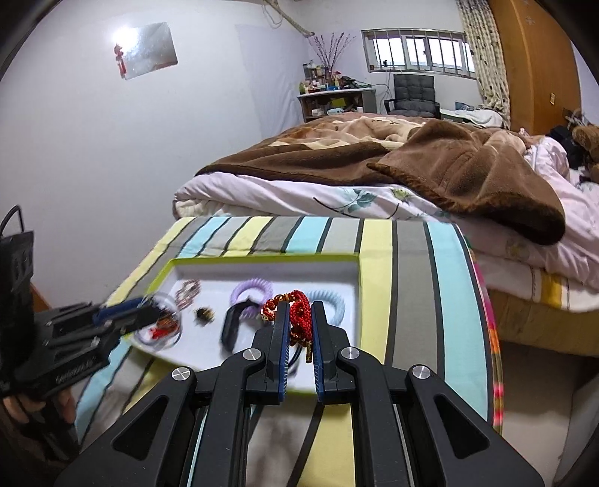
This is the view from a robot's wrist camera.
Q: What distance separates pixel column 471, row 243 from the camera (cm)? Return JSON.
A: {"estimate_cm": 37.7}
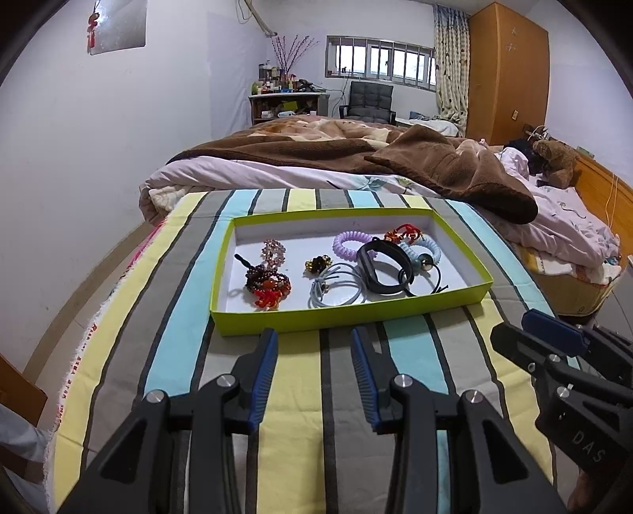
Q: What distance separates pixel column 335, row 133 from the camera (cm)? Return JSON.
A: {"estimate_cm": 103.3}
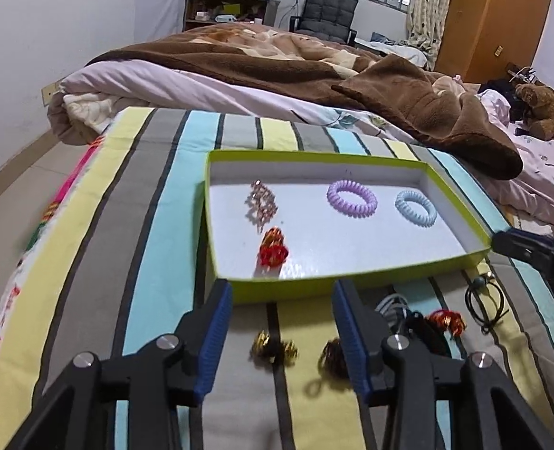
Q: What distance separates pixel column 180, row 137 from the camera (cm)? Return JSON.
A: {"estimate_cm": 33.2}
